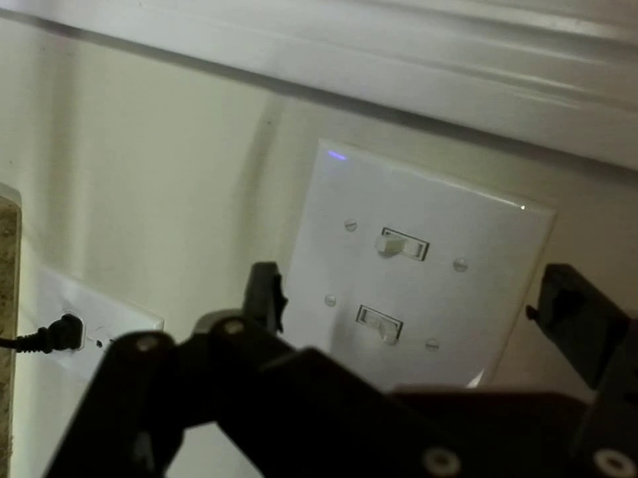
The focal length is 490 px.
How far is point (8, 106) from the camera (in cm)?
37.2
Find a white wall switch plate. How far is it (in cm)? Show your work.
Pixel: (452, 294)
Edges: (295, 246), (518, 313)
Apparent span = √((518 − 295)² + (313 − 246)²) = 233 px
True span ≈ 12.3 cm
Depth = focal length × true span / apparent span = 490 × 12.3 / 233 = 25.9 cm
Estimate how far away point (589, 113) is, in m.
0.20
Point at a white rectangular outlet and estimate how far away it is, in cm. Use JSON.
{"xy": [112, 317], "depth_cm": 35.7}
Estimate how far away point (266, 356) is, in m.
0.10
